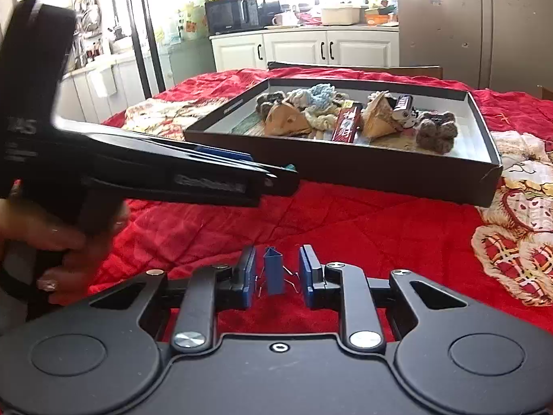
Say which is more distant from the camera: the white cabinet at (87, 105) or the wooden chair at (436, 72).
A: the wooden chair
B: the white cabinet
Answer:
B
